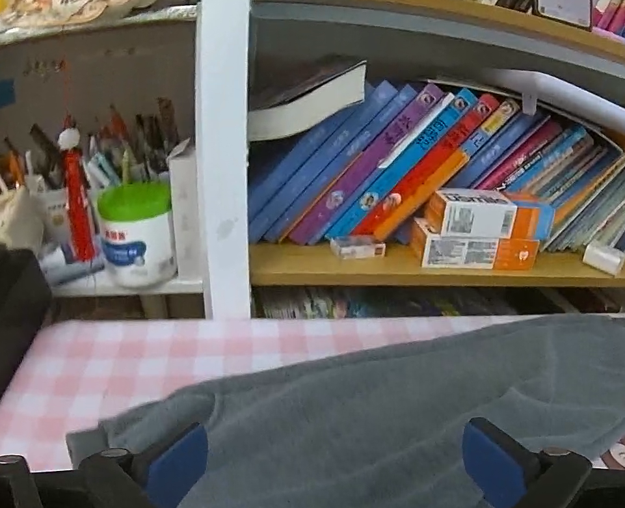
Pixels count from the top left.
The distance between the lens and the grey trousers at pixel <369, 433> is 331 millimetres.
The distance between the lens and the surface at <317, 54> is 636 millimetres.
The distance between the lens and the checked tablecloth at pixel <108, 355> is 418 millimetres.
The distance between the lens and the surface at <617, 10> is 460 millimetres.
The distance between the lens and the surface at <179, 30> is 622 millimetres.
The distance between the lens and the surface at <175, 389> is 382 millimetres.
